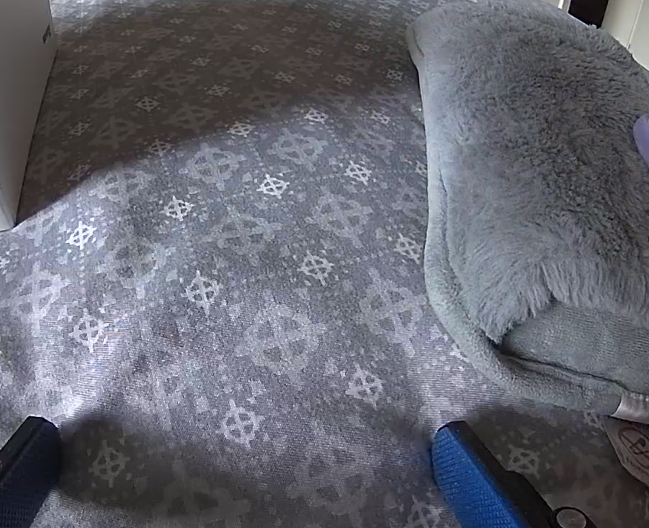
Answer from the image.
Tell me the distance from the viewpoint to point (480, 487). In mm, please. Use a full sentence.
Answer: The camera is separated from point (480, 487) by 80 millimeters.
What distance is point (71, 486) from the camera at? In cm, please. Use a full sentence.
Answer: The distance between the lens and point (71, 486) is 8.5 centimeters.
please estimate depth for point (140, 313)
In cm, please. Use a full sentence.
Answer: The camera is separated from point (140, 313) by 11.8 centimeters.
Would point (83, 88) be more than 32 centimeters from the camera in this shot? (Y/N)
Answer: N
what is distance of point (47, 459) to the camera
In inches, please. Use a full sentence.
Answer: In camera coordinates, point (47, 459) has a depth of 3.2 inches.
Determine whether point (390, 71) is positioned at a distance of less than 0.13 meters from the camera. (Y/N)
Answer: N
